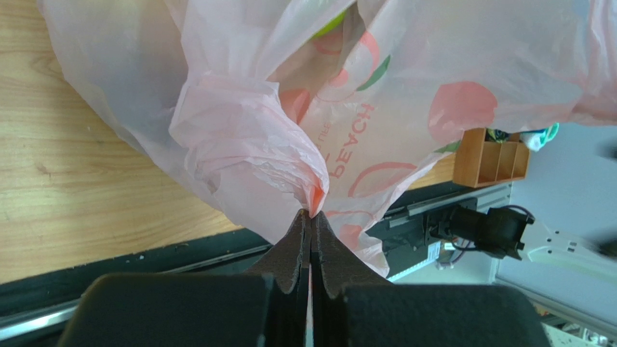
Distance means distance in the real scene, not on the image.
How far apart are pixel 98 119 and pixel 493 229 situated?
0.604 m

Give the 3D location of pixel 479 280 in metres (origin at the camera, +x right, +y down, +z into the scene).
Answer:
(0.444, 0.277, 0.826)

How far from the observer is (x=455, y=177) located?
641mm

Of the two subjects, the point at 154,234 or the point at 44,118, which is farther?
the point at 154,234

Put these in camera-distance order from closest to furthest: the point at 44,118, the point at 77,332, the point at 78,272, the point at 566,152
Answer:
1. the point at 77,332
2. the point at 44,118
3. the point at 78,272
4. the point at 566,152

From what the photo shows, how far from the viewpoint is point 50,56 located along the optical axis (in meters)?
0.237

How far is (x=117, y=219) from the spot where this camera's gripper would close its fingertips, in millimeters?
225

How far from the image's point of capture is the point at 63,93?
0.807 ft

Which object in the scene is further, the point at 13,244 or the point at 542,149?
the point at 542,149

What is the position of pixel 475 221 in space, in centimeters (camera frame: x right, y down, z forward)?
(31.3, 8.8, 60.0)

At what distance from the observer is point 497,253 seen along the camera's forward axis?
55.2 centimetres

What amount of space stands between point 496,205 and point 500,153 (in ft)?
0.670

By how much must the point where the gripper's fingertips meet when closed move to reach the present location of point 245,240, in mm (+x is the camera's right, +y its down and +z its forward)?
(-79, 57, 224)

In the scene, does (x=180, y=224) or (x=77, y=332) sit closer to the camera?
(x=77, y=332)

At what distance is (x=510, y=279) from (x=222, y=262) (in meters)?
0.852

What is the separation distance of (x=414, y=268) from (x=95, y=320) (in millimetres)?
642

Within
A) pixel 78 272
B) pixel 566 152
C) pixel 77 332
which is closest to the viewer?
pixel 77 332

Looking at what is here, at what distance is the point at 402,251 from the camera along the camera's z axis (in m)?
0.571

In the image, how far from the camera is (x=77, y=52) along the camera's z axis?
0.746ft

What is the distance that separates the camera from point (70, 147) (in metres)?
0.255

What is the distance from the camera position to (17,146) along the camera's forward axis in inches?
9.27

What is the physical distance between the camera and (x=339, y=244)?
10.0 cm

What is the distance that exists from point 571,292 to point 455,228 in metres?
0.412

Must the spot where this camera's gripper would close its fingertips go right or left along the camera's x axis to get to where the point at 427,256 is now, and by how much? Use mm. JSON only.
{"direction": "right", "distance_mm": 231}

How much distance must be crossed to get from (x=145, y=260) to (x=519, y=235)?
1.857 feet

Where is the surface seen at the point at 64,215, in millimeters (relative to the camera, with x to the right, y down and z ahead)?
(-209, 33, 261)

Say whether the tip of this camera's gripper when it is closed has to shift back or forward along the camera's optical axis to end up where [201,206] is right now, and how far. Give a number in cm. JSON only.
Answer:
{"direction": "forward", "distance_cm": 18.4}
